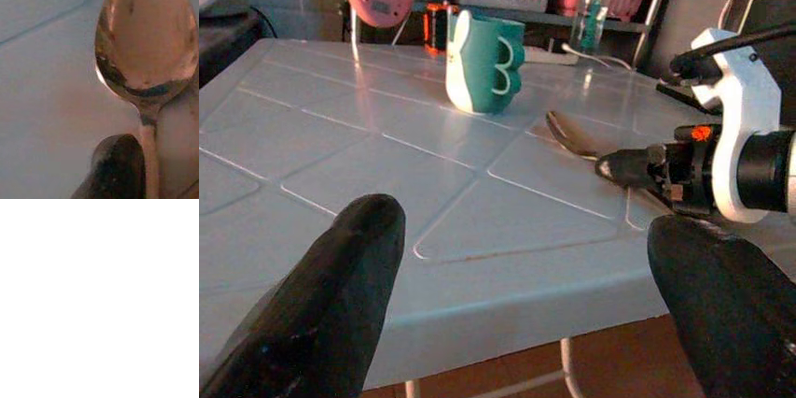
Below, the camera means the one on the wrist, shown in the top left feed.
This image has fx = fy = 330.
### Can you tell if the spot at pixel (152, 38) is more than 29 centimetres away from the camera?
no

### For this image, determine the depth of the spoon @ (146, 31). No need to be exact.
12 centimetres

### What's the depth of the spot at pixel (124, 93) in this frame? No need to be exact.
13 centimetres

